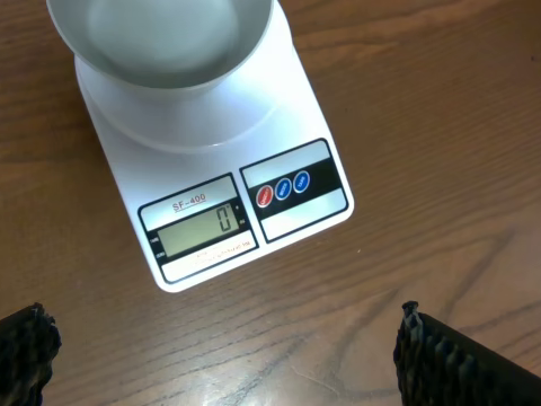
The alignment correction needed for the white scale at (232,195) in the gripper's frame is 2 millimeters right and 33 millimeters down.
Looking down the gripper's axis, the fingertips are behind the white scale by 156 millimeters.
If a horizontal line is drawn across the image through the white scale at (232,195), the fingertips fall below it.
